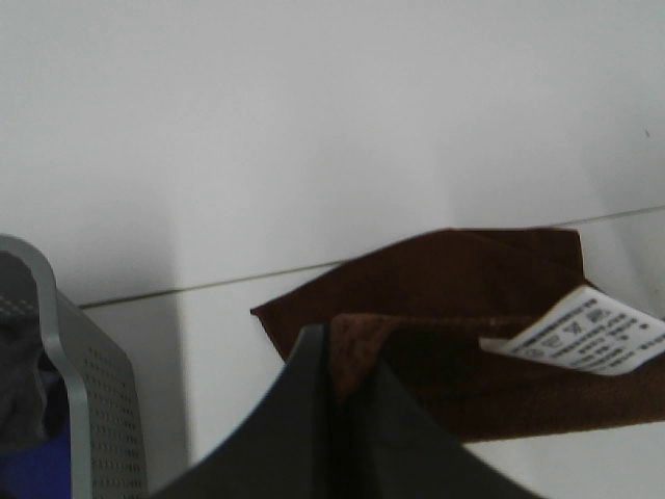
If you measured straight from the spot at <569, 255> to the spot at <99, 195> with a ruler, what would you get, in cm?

Straight line: 48 cm.

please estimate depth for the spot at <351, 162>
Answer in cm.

About 56 cm from the camera.

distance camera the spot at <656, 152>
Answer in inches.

I'd estimate 23 in.

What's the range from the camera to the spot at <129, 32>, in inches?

Close to 25 in.

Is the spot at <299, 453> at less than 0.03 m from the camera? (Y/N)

N

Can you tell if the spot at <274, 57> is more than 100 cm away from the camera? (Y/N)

N

